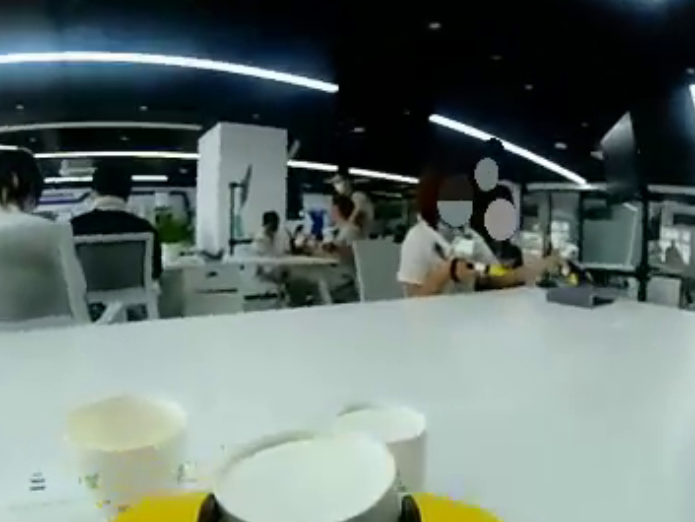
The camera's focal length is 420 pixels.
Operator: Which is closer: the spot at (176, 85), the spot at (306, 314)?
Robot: The spot at (306, 314)
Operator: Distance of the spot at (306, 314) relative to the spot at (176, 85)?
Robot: 4.11 m
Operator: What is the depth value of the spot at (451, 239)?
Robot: 1.56 m
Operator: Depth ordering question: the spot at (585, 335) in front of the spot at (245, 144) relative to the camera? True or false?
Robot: True
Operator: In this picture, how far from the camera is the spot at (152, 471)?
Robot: 0.16 m
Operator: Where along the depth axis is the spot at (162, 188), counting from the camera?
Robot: 5.33 m
